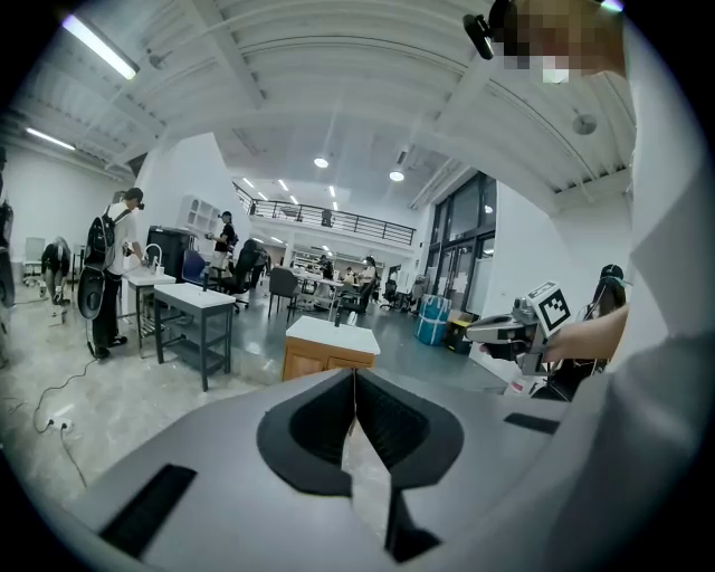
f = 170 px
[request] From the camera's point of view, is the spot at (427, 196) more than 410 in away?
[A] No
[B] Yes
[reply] A
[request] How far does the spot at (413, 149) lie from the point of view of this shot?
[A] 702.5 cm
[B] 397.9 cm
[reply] B
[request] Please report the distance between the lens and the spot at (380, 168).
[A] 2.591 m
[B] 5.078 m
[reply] B
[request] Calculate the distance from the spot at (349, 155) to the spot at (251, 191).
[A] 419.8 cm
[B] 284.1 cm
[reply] A
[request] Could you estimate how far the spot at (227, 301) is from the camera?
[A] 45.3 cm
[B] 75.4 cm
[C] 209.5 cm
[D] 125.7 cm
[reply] D
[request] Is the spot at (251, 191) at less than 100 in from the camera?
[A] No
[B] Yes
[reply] A
